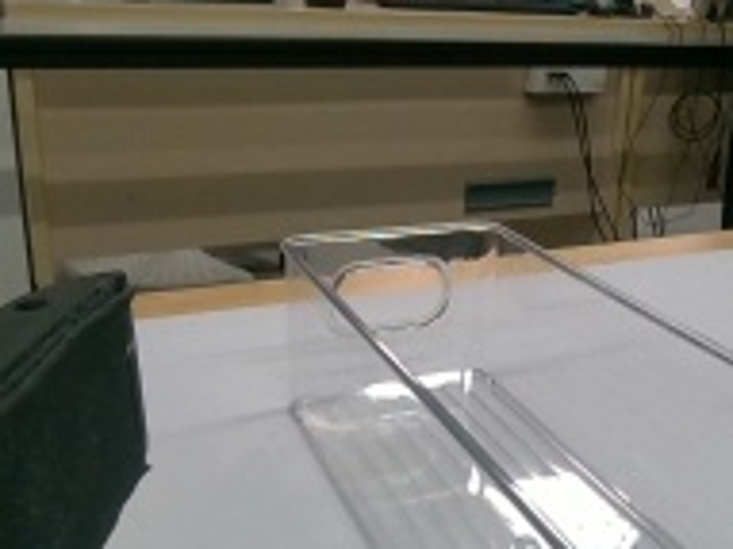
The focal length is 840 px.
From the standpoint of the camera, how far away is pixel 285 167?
61.35 inches

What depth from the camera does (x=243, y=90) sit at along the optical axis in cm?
147.3

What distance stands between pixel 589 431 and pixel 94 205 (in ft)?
4.229

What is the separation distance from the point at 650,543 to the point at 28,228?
1337 mm

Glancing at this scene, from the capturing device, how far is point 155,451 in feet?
1.088

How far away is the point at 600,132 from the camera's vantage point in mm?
1749

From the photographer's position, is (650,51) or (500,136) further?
(500,136)

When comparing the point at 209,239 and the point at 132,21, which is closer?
the point at 132,21

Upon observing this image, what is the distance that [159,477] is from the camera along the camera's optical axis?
31.5 centimetres

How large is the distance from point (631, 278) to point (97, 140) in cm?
112.0

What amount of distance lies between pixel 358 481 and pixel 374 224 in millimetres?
1372

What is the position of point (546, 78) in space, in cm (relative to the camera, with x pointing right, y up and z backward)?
(36.7, 39.7, -164.8)

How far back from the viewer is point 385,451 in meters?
0.314

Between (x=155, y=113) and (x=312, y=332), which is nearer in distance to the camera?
(x=312, y=332)

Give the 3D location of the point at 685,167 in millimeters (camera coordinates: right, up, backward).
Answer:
(739, 249, -1859)

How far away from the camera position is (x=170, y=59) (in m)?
1.122

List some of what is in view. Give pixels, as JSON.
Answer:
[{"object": "long clear plastic tray", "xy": [535, 462]}]

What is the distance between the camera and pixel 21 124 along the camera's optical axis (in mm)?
1385
